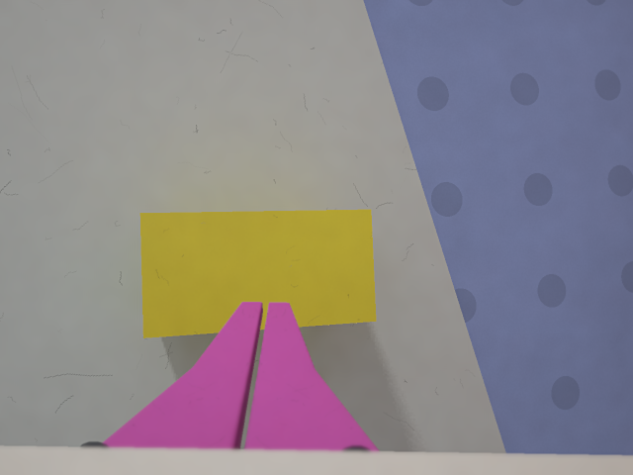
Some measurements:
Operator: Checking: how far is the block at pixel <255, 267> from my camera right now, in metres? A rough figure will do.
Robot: 0.16 m
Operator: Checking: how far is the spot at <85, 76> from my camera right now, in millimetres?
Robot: 193 mm
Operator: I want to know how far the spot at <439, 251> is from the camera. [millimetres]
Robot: 228 mm
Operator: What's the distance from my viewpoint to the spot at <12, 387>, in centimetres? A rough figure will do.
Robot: 18 cm
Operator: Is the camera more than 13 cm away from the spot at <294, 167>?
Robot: yes
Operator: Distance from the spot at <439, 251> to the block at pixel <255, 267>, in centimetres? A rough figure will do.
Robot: 10 cm
